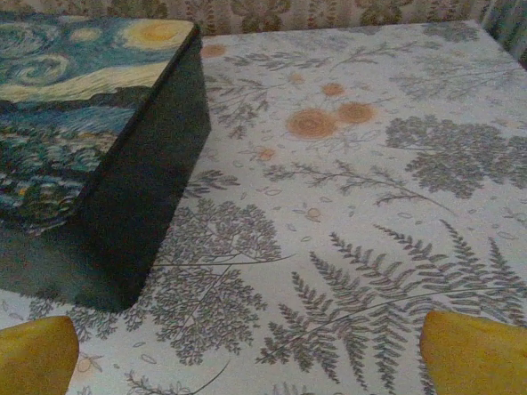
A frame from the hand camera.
- Compute the x-y correction (tool frame, no approach) needed to point the gripper at the box lid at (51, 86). (Unit: cm) No need to be exact. Format: JSON Count right and down as positive.
- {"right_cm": -11, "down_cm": -5}
- Relative to my gripper, is the dark blue painted box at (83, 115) on the left or the right? Format: JSON
- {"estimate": "left"}
- gripper cam: up or down to line up with the dark blue painted box? Format: JSON
- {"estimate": "up"}
- How far must the end effector move forward until its tips are level with the box lid? (Unit: cm) No need to be exact. Format: JSON
- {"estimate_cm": 13}
- Teleop check — nudging the hand 25 cm forward, would it still be short of the dark blue painted box? Format: JSON
- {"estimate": false}
